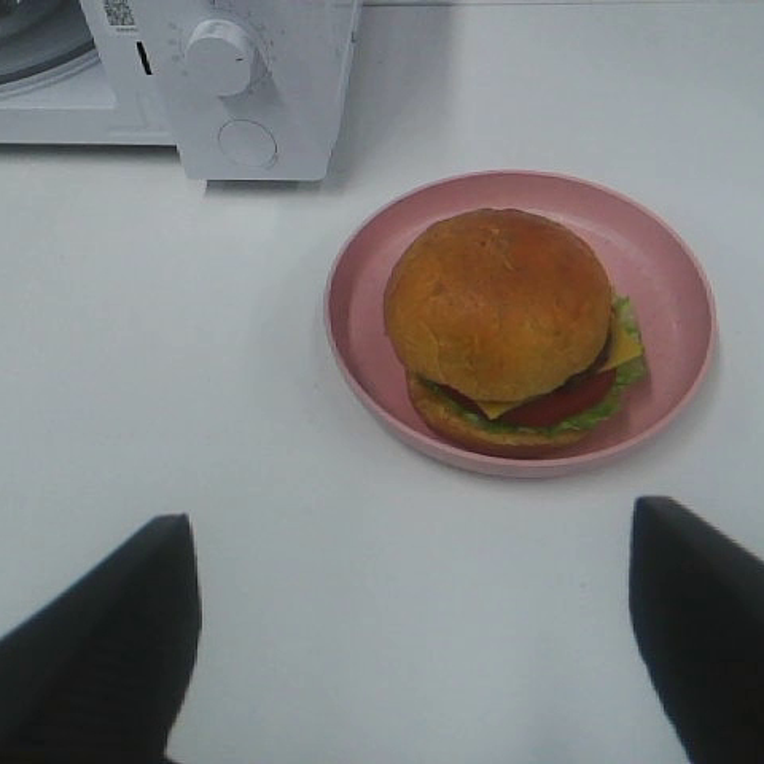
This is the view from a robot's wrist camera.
Left of the end effector or right of it, where's the burger at column 505, row 327?
Answer: Easy: right.
How far in the gripper's pointing direction does the burger at column 505, row 327 lie beyond the fingertips?
Answer: Approximately 8.6 in.
Find the depth of the pink plate at column 670, row 257.
Answer: Roughly 17.8 in from the viewpoint.
